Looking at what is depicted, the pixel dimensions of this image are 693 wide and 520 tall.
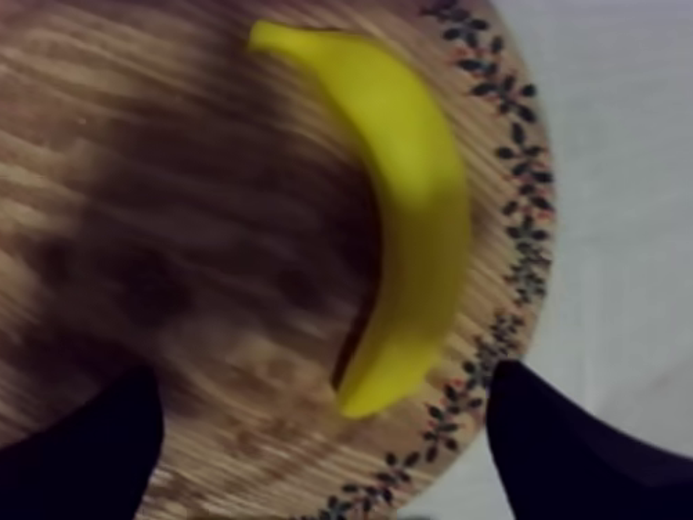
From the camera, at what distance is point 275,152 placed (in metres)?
0.187

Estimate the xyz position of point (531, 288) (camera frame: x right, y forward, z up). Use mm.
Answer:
(79, 220, -12)

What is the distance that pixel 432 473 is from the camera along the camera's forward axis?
0.233 metres

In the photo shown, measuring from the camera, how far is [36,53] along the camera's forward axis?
153 millimetres

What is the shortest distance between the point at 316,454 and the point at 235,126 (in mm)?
138

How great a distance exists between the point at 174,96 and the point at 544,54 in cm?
15.0

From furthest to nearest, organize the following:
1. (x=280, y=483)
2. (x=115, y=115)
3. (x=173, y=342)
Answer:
(x=280, y=483) > (x=173, y=342) > (x=115, y=115)

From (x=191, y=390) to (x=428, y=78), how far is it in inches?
5.90

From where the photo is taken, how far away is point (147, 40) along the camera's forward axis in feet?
0.538

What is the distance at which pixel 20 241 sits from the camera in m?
0.169

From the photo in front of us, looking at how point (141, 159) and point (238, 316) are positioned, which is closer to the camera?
point (141, 159)

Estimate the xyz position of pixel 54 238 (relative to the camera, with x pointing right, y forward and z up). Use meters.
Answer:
(-0.105, 0.173, 0.008)

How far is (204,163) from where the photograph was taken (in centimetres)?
18.1

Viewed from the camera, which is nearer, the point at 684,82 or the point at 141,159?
the point at 141,159

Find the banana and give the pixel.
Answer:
(412, 208)

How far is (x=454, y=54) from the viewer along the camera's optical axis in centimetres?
18.8

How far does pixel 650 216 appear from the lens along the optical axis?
24.4 centimetres

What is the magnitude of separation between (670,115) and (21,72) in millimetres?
289
